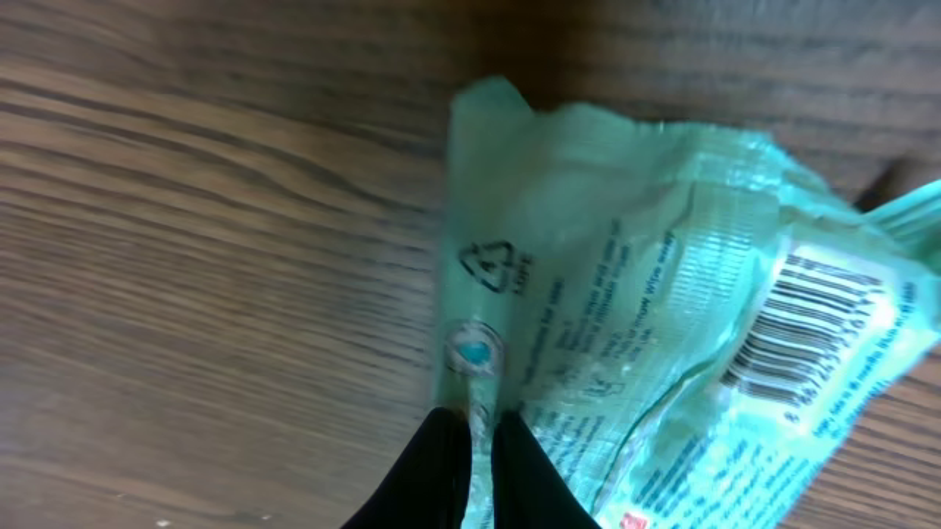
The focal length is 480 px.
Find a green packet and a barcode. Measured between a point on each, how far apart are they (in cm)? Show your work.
Green packet: pixel (687, 310), depth ≈ 7.2 cm
Barcode: pixel (815, 313), depth ≈ 6.9 cm
Offset in the image plane ≈ 1.8 cm
Depth offset = 7.2 - 6.9 = 0.3 cm
Total distance = sqrt(offset in the image plane^2 + depth offset^2) = sqrt(1.8^2 + 0.3^2) = 1.8 cm
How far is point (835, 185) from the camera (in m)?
0.081
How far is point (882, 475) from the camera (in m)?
0.113
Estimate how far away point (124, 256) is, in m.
0.124
